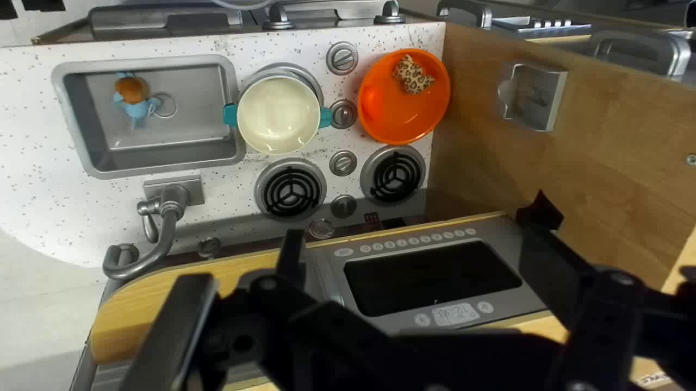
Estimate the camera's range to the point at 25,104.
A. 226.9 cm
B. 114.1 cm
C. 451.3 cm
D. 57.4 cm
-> D
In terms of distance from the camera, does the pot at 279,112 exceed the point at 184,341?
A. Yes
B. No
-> A
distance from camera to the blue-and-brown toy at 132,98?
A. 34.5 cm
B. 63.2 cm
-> B
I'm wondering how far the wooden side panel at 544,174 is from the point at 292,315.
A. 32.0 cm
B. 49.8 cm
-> B
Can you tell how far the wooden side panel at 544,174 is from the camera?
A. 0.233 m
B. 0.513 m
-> B
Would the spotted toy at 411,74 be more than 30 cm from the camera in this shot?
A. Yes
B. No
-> A
